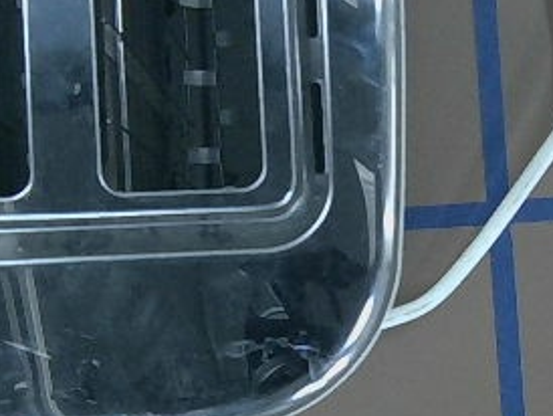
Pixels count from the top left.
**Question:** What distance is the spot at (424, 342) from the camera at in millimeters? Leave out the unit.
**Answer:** 389

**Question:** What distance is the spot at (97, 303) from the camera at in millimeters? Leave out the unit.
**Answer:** 213

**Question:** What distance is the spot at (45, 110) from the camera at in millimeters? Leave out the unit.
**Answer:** 219

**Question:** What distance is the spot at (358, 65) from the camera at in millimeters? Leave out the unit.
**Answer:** 218

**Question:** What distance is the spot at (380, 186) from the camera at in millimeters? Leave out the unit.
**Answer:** 215

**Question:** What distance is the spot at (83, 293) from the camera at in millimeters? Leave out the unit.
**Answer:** 214

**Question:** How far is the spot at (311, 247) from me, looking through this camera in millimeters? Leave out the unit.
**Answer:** 213

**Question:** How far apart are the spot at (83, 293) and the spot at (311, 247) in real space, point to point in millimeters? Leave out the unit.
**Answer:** 52

